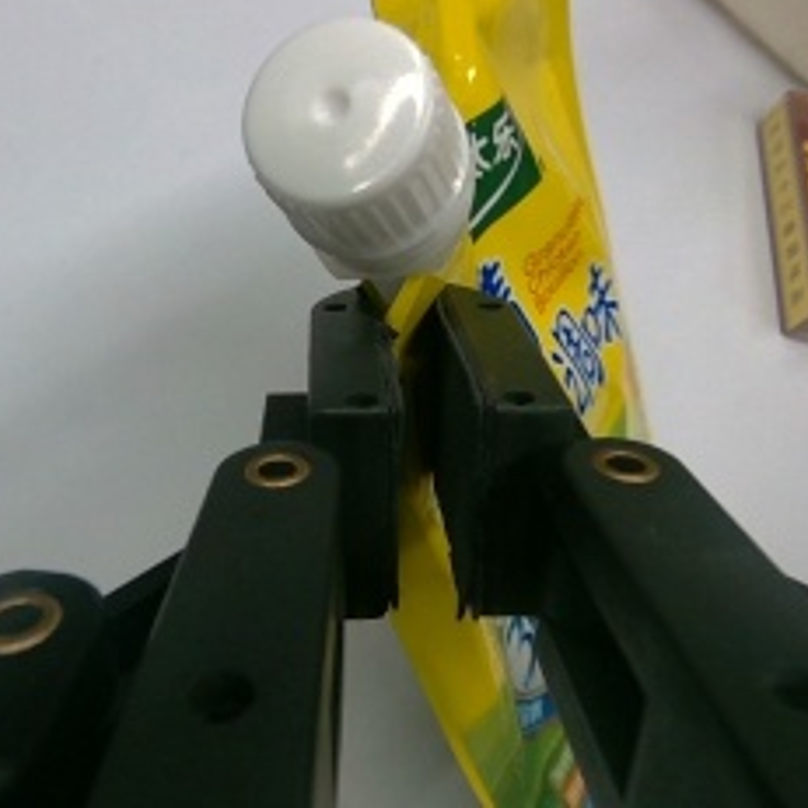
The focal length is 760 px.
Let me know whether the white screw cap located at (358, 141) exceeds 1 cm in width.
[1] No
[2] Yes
2
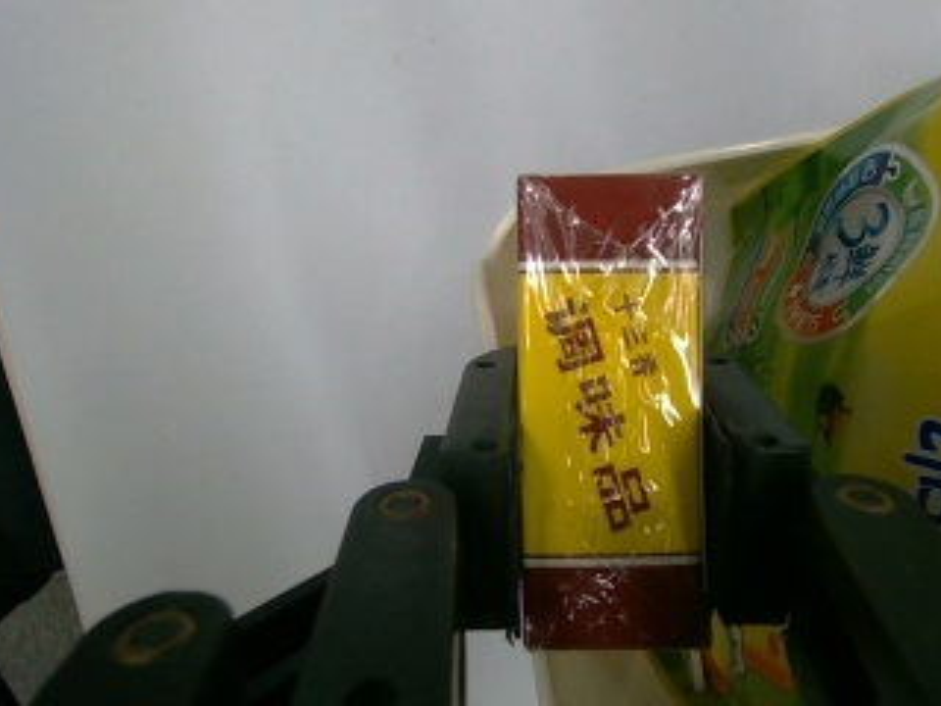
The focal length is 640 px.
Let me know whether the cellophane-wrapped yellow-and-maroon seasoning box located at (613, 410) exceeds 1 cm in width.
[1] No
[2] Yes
2
